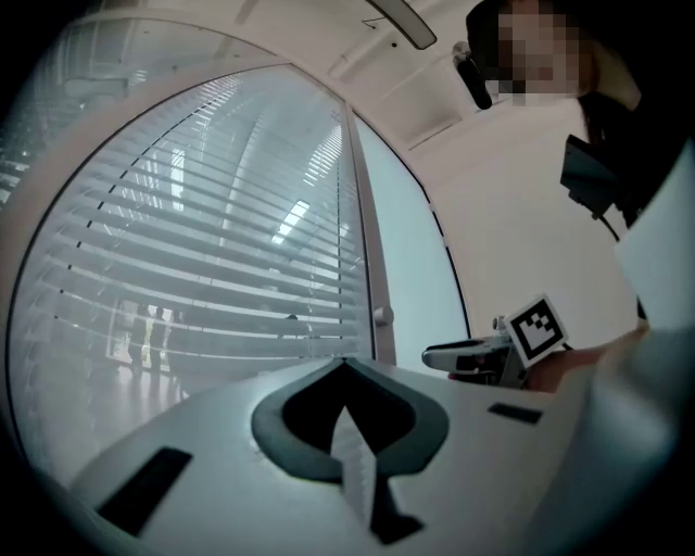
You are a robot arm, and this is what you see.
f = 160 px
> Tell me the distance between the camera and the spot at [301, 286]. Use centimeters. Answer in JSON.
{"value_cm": 18.4}
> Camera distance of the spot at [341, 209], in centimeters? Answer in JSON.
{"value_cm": 28.0}
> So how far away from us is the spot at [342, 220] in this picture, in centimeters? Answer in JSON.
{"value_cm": 27.1}
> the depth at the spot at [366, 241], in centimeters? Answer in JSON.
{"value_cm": 28.0}
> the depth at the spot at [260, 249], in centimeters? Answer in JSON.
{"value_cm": 16.2}
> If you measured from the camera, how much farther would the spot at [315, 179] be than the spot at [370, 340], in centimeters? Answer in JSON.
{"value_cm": 4.4}
